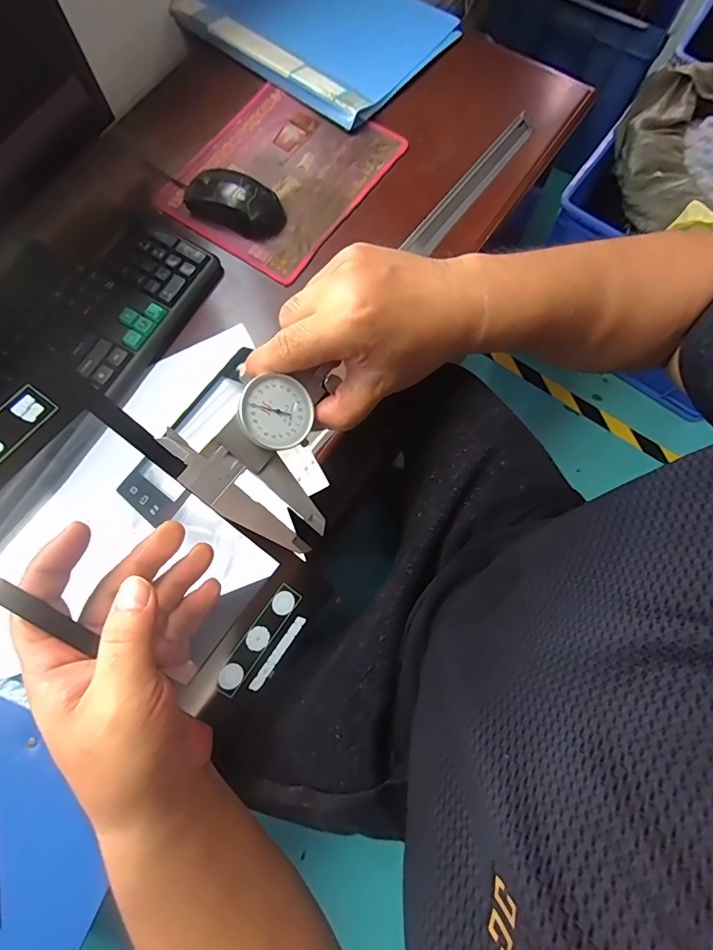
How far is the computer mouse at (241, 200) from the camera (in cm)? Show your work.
Endpoints: (187, 185), (285, 225)
Real size ~ 12.2 cm
Size in the image = sqrt((285 - 187)**2 + (225 - 185)**2) = 106 px
Focal length ~ 460 px
Depth = focal length * real size / size in the image = 460 * 12.2 / 106 = 52.9 cm
